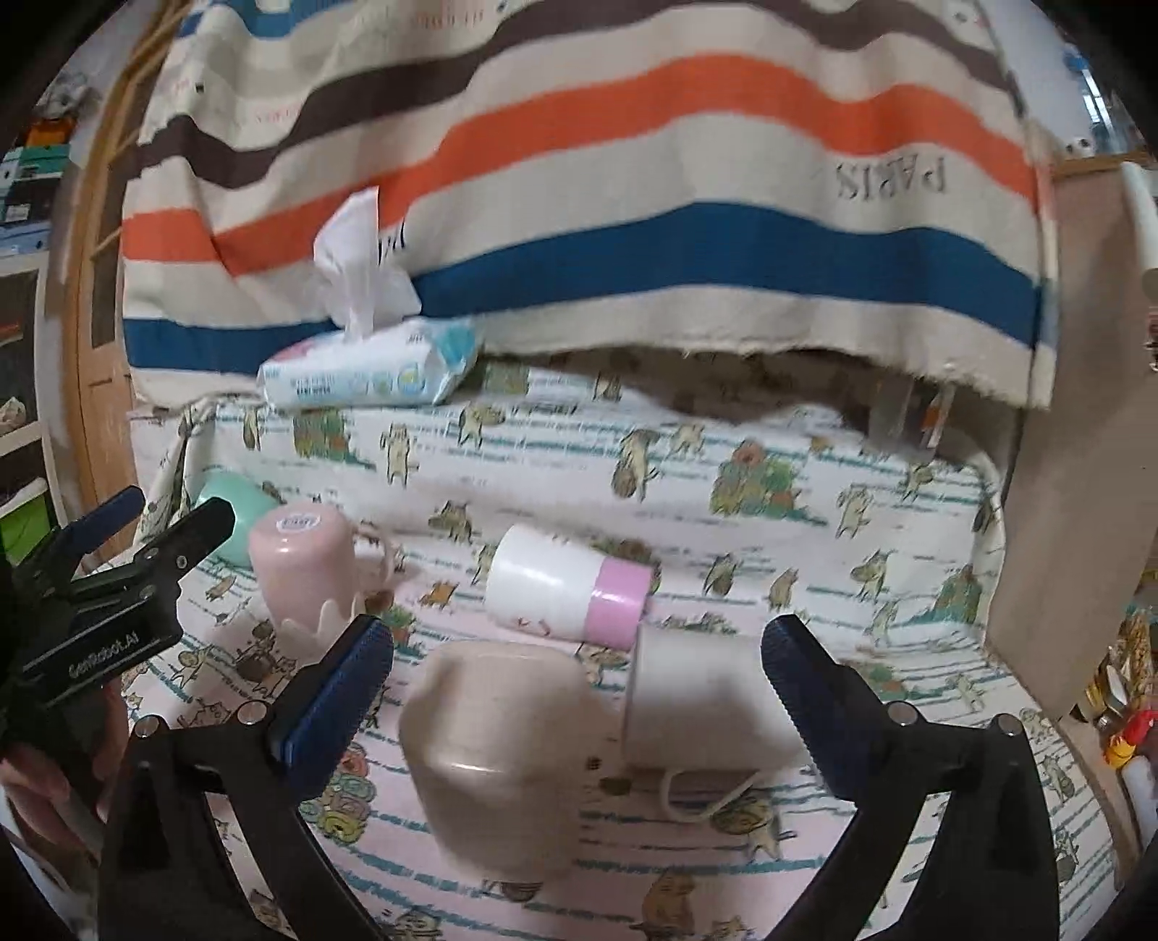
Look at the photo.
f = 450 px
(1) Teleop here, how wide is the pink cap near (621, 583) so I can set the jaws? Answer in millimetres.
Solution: About 35 millimetres.
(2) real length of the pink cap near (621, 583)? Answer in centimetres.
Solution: Somewhere around 6.2 centimetres.
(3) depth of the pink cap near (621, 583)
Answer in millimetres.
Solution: 293 millimetres from the camera.
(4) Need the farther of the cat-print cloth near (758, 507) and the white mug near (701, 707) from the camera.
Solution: The cat-print cloth is deeper.
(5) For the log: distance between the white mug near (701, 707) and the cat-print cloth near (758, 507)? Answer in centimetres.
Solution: About 19.9 centimetres, straight-line.
